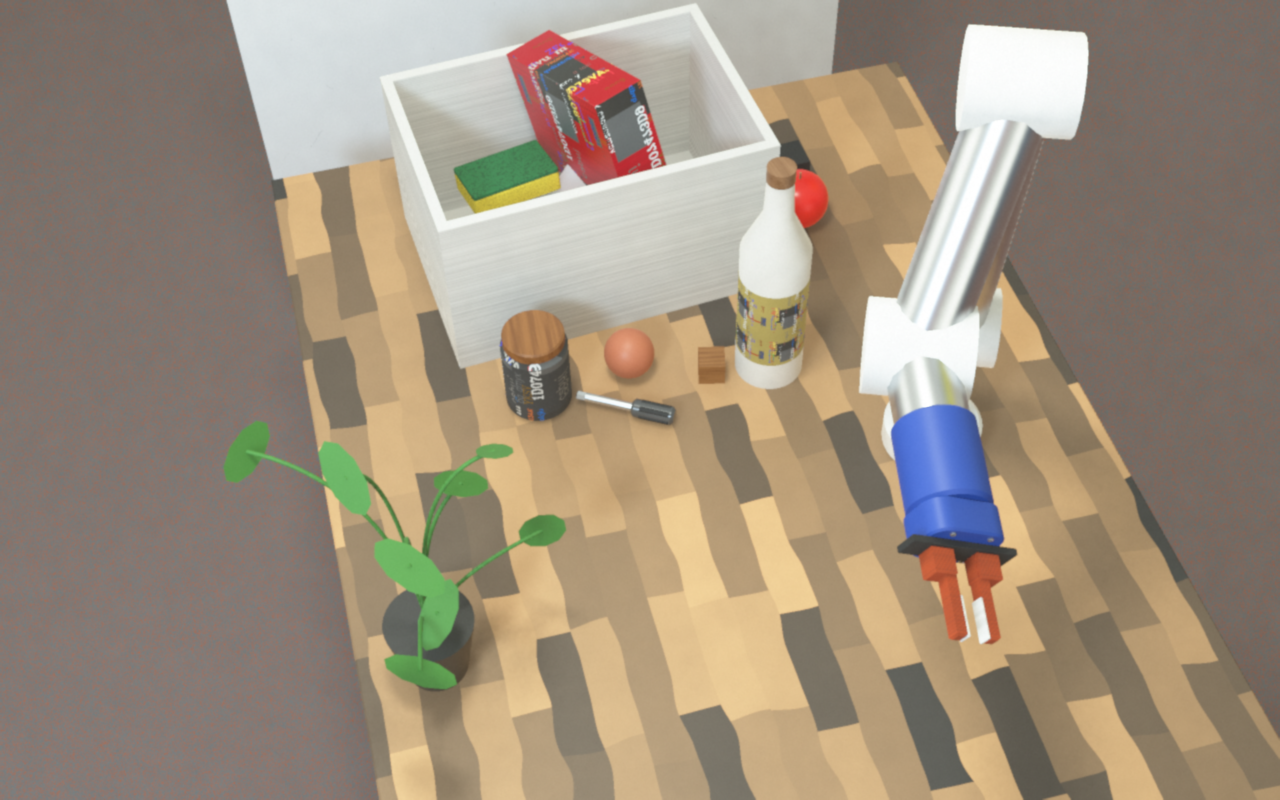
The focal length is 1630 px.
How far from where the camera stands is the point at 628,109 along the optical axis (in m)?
1.735

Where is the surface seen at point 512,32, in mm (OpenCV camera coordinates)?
(-179, -516, 2283)

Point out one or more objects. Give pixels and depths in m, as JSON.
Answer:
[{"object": "ball", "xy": [629, 353], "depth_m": 1.791}, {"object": "box", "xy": [585, 110], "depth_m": 1.739}]

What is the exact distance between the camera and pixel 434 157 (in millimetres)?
1931

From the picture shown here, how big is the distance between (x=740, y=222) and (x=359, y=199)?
1.661 ft

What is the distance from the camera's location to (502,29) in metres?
2.275

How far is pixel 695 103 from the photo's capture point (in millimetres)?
1977

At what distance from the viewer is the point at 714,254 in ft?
6.058

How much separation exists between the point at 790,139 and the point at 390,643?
35.14 inches

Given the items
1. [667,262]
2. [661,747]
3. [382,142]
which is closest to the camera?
[661,747]

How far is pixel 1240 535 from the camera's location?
96.55 inches

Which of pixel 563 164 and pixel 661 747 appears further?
pixel 563 164

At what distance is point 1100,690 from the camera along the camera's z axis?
157.7 cm

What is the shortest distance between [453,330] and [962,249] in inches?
27.96

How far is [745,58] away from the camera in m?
2.431

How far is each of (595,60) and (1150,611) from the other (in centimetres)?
82.5

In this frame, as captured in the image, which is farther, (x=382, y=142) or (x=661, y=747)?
(x=382, y=142)

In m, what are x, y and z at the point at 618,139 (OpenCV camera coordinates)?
(-0.023, -0.280, 1.746)
